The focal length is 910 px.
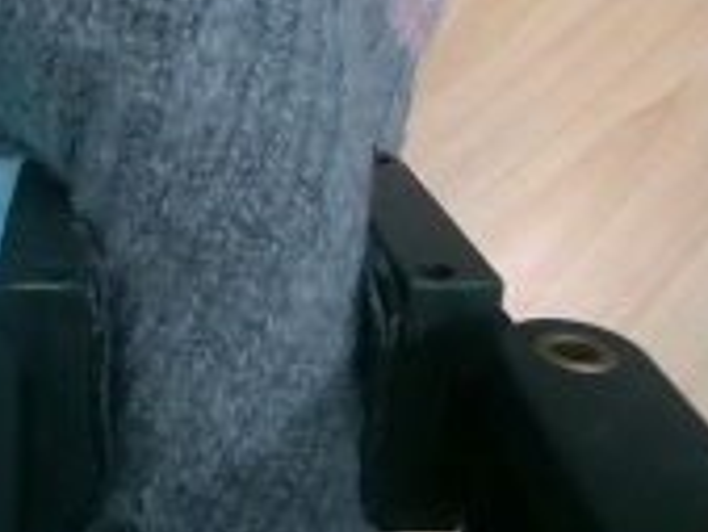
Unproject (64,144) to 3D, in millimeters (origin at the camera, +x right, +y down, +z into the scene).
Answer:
(-28, -12, 84)

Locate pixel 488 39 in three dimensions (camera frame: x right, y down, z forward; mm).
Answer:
(41, -72, 305)

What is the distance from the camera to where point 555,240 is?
299 mm

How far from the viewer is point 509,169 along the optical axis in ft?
0.978

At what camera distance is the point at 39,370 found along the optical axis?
0.257ft

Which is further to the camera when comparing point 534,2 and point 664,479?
point 534,2

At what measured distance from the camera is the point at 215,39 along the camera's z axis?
80mm

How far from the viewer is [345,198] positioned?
8.7cm

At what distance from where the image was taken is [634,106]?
31.9 centimetres

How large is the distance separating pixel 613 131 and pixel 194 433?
0.257 meters

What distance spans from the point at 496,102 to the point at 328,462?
22.9 centimetres

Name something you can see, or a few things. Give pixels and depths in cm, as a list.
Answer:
- grey knitted sock (178, 148): 8.0 cm

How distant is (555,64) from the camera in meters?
0.311

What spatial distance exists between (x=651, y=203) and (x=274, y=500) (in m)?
0.253

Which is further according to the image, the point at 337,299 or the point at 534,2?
the point at 534,2

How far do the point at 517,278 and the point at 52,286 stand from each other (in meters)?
0.228

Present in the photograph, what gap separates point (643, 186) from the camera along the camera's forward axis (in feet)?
1.030
